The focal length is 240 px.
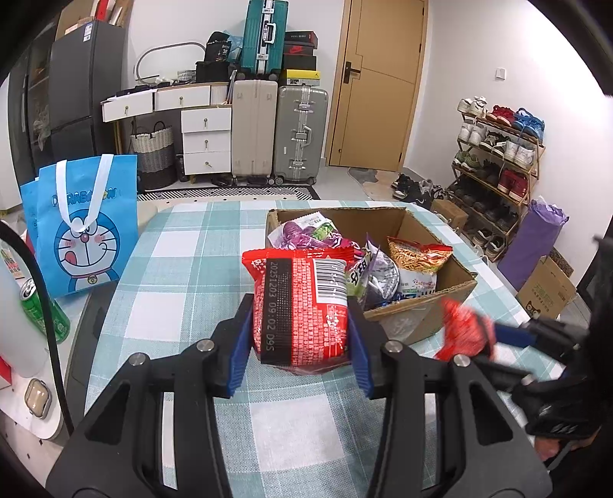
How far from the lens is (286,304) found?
4.01 inches

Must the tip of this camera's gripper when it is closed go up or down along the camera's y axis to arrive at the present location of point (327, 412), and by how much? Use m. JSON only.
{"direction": "down", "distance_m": 0.168}

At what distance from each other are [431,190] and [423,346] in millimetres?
2356

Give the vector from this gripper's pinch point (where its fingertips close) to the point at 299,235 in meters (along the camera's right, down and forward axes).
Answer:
(0.000, -0.041, 0.076)

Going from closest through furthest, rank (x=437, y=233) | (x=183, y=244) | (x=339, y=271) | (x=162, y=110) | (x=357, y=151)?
(x=339, y=271) < (x=183, y=244) < (x=437, y=233) < (x=162, y=110) < (x=357, y=151)

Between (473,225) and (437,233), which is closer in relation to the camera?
(437,233)

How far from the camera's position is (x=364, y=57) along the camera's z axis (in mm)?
1956

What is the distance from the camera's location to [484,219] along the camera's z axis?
61.81 inches

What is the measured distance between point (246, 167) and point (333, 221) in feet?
5.92

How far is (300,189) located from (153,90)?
1.59 meters

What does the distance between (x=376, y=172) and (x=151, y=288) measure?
2.94 m

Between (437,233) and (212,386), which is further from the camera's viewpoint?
(437,233)

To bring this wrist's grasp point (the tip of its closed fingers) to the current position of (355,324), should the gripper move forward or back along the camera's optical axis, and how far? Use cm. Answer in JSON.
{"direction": "back", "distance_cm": 3.9}

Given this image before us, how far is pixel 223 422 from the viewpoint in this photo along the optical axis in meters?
0.20

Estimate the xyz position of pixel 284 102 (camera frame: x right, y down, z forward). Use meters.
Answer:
(-0.125, -1.132, 1.682)

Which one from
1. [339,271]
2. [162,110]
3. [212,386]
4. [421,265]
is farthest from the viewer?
[162,110]

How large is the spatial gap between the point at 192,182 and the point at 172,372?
225.9 cm

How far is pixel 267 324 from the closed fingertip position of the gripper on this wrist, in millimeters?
36

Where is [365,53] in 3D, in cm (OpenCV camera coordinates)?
(72.5, -208.6, 192.5)

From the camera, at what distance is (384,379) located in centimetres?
6.4

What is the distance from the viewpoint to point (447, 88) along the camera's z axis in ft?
6.13

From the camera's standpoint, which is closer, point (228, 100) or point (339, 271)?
point (339, 271)

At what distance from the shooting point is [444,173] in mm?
2247

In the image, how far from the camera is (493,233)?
152.7cm

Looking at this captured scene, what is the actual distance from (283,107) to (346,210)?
1720mm

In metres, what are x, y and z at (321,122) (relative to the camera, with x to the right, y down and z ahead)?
(0.183, -1.022, 1.832)

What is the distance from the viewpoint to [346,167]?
2.78 metres
